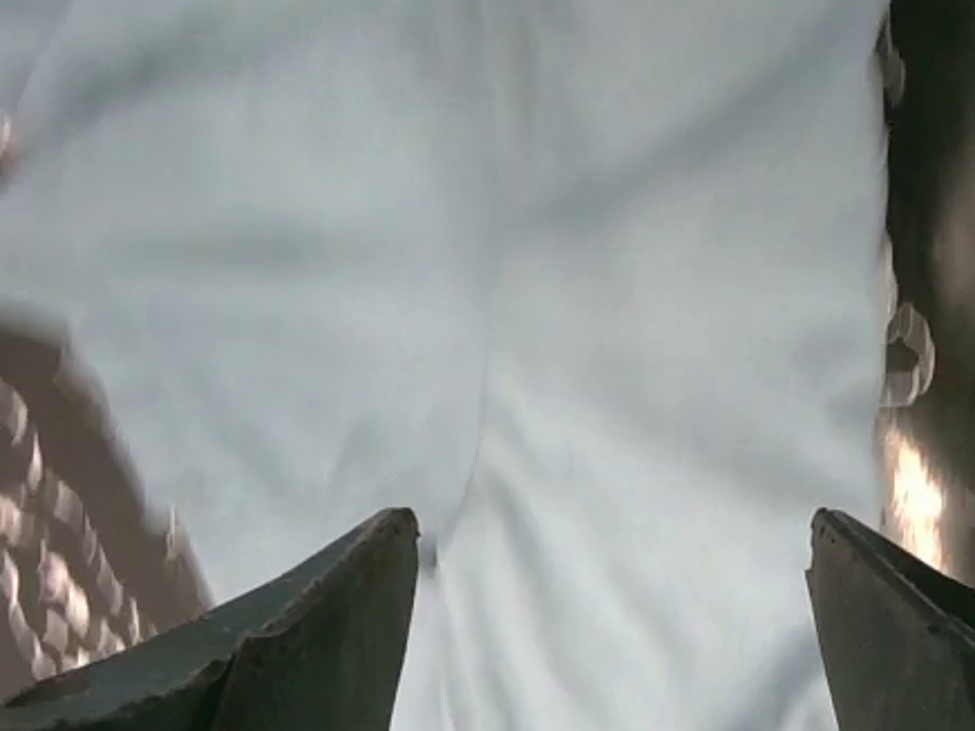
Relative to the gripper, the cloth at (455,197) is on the left.
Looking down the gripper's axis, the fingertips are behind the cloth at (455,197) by 13.3 cm.
